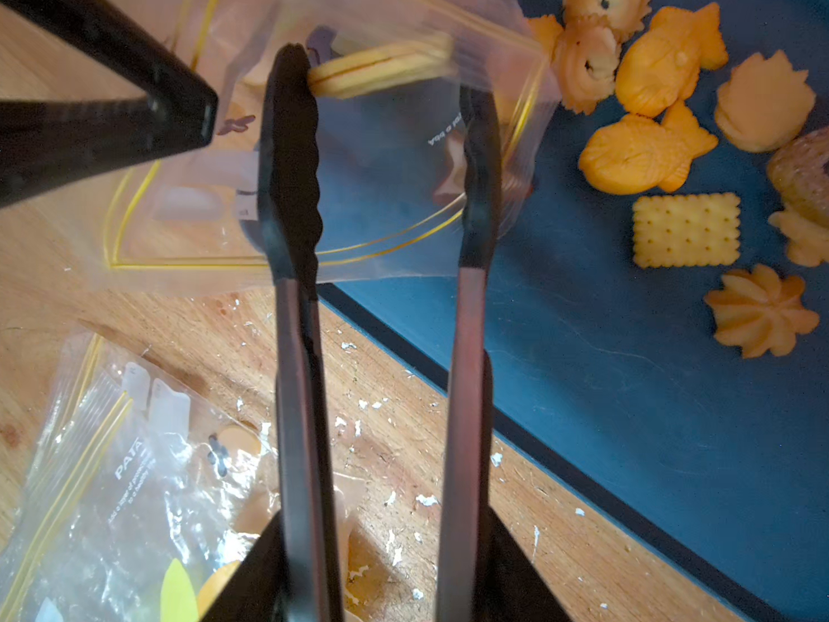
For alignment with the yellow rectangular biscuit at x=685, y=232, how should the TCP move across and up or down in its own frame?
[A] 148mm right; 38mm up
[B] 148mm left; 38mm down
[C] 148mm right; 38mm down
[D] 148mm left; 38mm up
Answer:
[A]
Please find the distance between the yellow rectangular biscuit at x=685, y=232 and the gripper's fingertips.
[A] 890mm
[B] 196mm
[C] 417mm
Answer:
[B]
